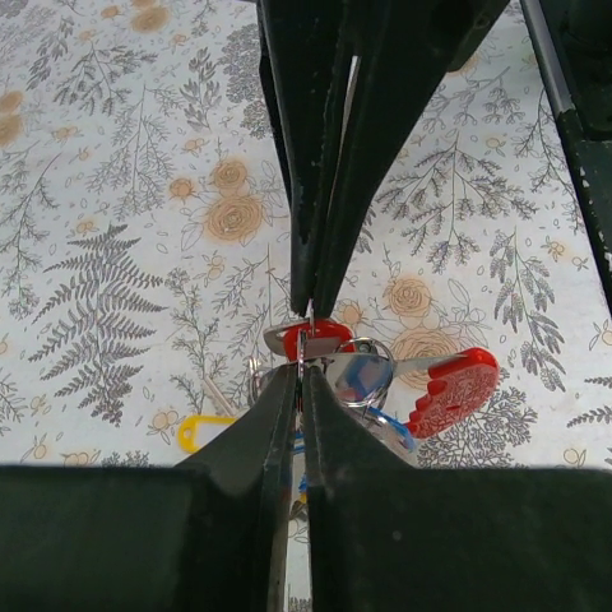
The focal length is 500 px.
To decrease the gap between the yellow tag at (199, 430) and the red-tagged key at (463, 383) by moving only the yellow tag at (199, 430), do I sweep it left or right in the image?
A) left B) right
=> B) right
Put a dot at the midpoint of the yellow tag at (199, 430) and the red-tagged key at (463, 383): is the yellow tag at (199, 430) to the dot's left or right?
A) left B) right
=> A) left
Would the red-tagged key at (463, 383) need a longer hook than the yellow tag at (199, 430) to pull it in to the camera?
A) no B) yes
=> A) no
